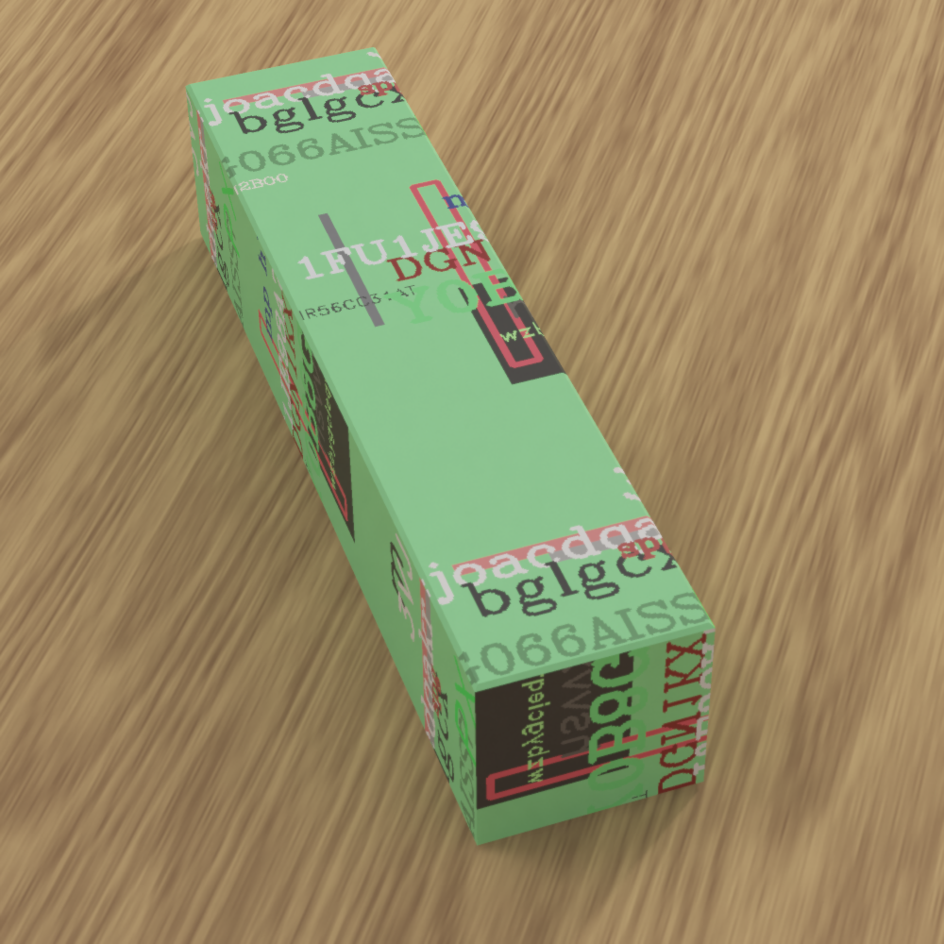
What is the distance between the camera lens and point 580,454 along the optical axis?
1.454 ft

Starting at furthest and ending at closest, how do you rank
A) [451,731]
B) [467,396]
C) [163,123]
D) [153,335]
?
[163,123], [153,335], [467,396], [451,731]

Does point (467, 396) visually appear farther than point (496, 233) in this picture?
No

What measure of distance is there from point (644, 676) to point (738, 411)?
109 millimetres

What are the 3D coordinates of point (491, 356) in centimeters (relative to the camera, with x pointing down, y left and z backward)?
(-2.1, -0.4, -46.3)

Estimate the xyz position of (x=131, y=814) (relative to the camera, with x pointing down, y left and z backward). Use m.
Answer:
(0.058, 0.058, -0.436)

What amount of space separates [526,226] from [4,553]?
142 millimetres

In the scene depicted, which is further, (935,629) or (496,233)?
(496,233)

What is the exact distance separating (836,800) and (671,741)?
0.03 meters

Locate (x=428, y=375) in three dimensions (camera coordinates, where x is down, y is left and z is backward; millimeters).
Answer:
(-17, 8, -459)

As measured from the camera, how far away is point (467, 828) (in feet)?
1.42

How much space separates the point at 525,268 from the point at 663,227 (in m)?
0.03

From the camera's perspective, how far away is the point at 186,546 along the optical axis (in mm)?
484

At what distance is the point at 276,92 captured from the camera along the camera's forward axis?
525 millimetres

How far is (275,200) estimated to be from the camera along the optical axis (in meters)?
0.50

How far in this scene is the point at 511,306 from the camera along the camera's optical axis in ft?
1.55

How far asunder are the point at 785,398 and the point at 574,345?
0.148 feet

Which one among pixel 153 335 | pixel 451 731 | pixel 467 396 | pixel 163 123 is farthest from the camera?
pixel 163 123

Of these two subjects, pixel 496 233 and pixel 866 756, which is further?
pixel 496 233

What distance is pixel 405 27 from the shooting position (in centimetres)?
61.5

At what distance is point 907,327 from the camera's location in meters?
0.53

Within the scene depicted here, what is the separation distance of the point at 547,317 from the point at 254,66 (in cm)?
11.6

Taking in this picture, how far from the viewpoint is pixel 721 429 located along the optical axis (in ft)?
1.66
